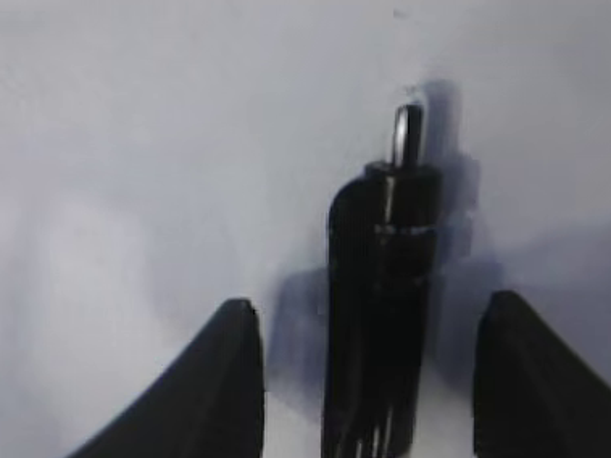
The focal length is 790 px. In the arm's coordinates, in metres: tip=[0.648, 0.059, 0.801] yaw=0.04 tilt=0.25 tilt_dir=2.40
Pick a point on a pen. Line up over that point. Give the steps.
Pen: pixel (381, 224)
Going straight down, the gripper lands at: (364, 321)
Error right in the image ≈ 0.003 m
Error up in the image ≈ 0.017 m
Image right, in the arm's axes = (cos(yaw), sin(yaw)) = (cos(0.04), sin(0.04)) = (0.999, 0.040)
Image up, in the arm's axes = (-sin(yaw), cos(yaw)) = (-0.040, 0.999)
Move = error right × image right + error up × image up = 0.003 × (0.999, 0.040) + 0.017 × (-0.040, 0.999) = (0.002, 0.017) m
Goal = tip + move = (0.648, 0.059) + (0.002, 0.017) = (0.650, 0.076) m
Length of the move = √(0.002² + 0.017²) = 0.017 m
Lined up before the move (within 0.02 m)? 0.017 < 0.02, so yes
